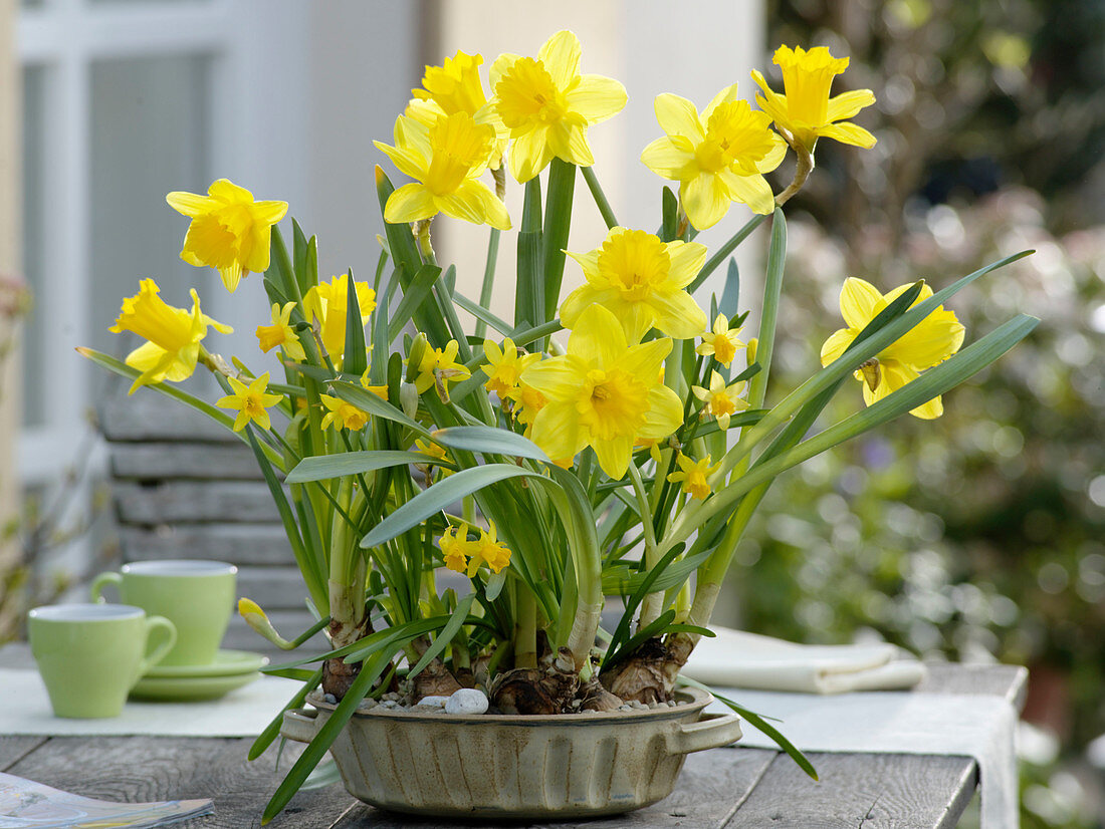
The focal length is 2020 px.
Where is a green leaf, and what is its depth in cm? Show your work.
Location: (442, 499)
Endpoints: (361, 543), (517, 466)
Span in the image = sqrt((517 - 361)^2 + (543 - 466)^2) = 174 px
Actual span ≈ 10.4 cm
Depth = focal length * actual span / span in the image = 2020 * 10.4 / 174 = 120.7 cm
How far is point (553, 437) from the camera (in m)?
1.243
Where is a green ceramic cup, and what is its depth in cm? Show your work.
Location: (180, 600)
Endpoints: (101, 573), (228, 623)
Span in the image = sqrt((228 - 101)^2 + (623 - 573)^2) = 136 px
Actual span ≈ 11.9 cm
Depth = focal length * actual span / span in the image = 2020 * 11.9 / 136 = 176.8 cm
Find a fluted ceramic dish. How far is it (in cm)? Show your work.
Location: (516, 759)
Endpoints: (284, 736), (738, 739)
Span in the image = sqrt((738 - 284)^2 + (739 - 736)^2) = 454 px
Actual span ≈ 30.4 cm
Depth = focal length * actual span / span in the image = 2020 * 30.4 / 454 = 135.3 cm
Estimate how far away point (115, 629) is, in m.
1.646
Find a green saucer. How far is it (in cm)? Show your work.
Location: (189, 686)
Endpoints: (131, 693), (260, 675)
Span in the image = sqrt((260 - 131)^2 + (693 - 675)^2) = 130 px
Actual span ≈ 11.3 cm
Depth = focal length * actual span / span in the image = 2020 * 11.3 / 130 = 175.6 cm
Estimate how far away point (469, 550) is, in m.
1.297
